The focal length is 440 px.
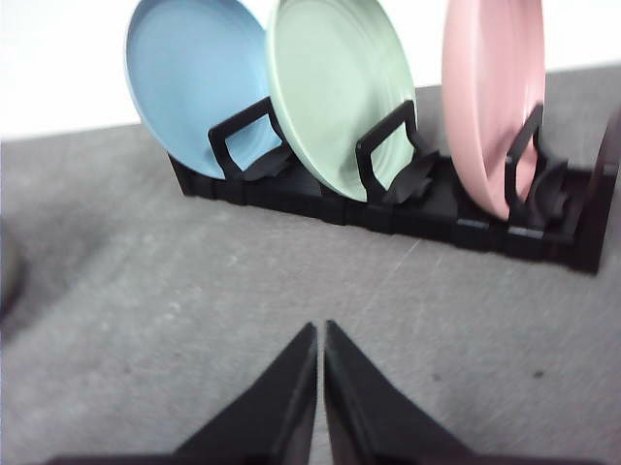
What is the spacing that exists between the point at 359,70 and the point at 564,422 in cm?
33.3

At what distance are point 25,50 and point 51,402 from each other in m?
0.688

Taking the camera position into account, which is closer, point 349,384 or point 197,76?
point 349,384

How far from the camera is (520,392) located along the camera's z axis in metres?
0.230

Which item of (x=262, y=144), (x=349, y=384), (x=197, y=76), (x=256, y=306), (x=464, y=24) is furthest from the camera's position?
(x=262, y=144)

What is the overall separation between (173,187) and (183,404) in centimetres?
32.2

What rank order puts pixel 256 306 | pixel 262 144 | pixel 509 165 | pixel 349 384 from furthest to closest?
pixel 262 144 > pixel 256 306 > pixel 509 165 > pixel 349 384

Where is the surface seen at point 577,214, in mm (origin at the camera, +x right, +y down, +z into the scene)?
(196, -13, 334)

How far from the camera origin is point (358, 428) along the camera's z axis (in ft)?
0.242

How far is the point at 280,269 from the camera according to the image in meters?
0.352

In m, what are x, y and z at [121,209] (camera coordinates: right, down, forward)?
(-0.222, -0.024, 0.496)

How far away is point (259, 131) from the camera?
1.655ft

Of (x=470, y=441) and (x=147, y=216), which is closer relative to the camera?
(x=470, y=441)

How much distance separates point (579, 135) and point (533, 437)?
36.1 centimetres

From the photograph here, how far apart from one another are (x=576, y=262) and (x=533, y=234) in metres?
0.032

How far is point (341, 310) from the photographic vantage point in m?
0.303

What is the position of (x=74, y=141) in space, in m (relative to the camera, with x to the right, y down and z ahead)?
(-0.412, -0.151, 0.743)

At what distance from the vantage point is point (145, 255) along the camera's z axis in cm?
40.5

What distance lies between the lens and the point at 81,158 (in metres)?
0.668

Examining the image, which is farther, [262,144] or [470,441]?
[262,144]

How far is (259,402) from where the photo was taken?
0.082 m

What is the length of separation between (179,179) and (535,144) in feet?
1.161

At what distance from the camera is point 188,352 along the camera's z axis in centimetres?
29.1
